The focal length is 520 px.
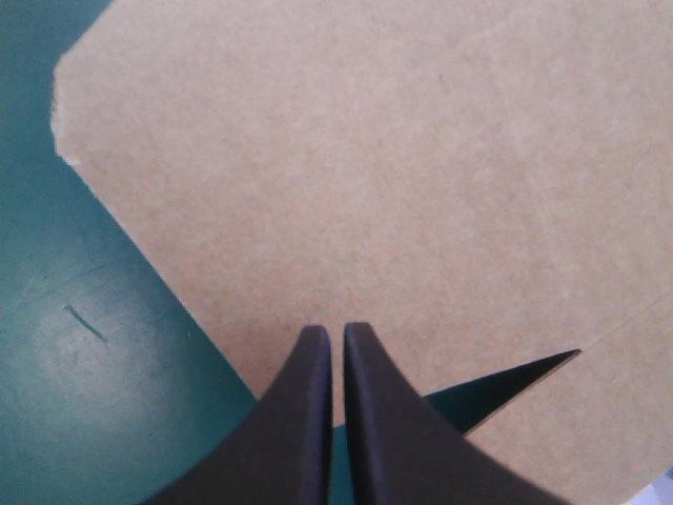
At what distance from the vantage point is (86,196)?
194mm

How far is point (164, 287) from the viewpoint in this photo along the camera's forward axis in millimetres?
200

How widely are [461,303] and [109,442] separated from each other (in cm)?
14.4

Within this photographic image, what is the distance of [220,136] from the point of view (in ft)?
0.524

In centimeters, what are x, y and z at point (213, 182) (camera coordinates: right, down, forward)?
(-3.7, -1.4, 16.1)

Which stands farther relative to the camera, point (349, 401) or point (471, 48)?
point (471, 48)

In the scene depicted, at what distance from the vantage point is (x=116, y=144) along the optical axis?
0.156 m

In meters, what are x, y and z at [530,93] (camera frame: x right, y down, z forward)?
(0.068, -0.046, 0.179)

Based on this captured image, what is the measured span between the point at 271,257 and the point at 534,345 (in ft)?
0.337

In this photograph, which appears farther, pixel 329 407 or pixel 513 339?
pixel 513 339

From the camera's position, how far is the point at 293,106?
0.534 ft

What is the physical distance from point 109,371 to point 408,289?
11.9 centimetres

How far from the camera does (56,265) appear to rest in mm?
195

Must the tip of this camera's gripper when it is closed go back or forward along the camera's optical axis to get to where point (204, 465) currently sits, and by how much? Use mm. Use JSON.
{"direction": "back", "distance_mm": 53}

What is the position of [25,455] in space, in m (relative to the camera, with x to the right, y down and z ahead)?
(-0.117, 0.088, 0.201)

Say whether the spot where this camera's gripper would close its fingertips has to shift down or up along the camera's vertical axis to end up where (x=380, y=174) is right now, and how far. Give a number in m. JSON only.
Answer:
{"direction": "up", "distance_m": 0.049}

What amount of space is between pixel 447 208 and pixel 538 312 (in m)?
0.053

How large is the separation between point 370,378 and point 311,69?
0.105 meters

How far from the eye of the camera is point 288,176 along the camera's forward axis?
0.165 meters

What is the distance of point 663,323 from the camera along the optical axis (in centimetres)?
19.5

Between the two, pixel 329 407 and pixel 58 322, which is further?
pixel 58 322

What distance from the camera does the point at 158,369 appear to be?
203 millimetres

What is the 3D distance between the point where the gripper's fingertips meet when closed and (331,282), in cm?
5.4

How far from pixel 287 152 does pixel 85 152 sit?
0.060 m

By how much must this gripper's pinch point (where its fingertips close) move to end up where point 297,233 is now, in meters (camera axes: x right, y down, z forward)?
(-0.013, -0.029, 0.048)
